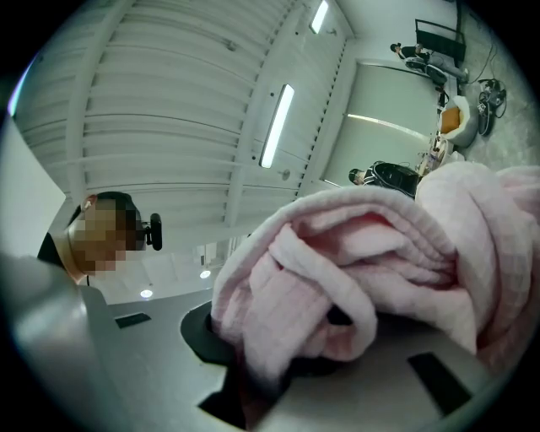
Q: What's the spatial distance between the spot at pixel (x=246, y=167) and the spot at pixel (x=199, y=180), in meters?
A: 0.685
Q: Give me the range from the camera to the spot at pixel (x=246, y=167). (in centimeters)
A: 173.0
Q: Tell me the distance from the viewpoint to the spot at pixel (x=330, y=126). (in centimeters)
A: 254.0
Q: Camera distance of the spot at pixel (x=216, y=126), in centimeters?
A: 134.5
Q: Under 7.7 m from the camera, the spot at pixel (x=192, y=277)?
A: Yes.
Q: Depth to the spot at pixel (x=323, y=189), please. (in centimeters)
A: 300.7
